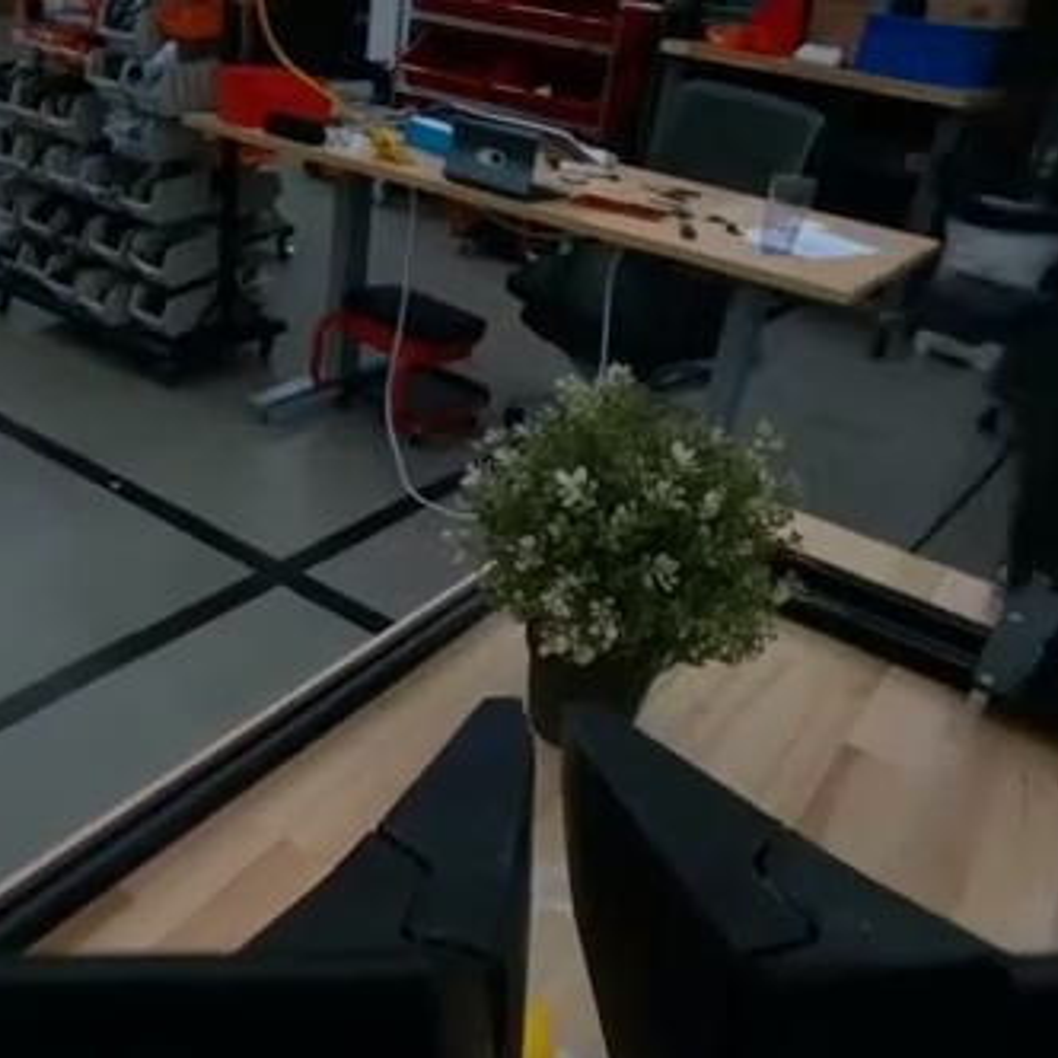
Would a 8 cm slot accommodate the plant @ (632,508) widthwise? True or false? Answer: false
